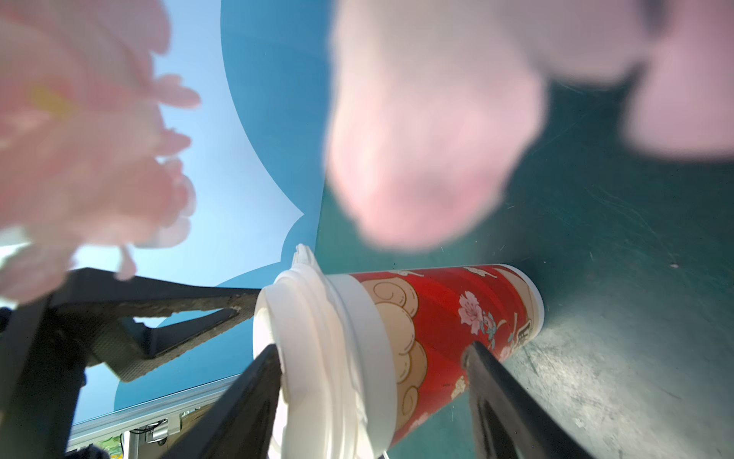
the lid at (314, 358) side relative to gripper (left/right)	left
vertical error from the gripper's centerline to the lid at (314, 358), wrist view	up: 8 mm
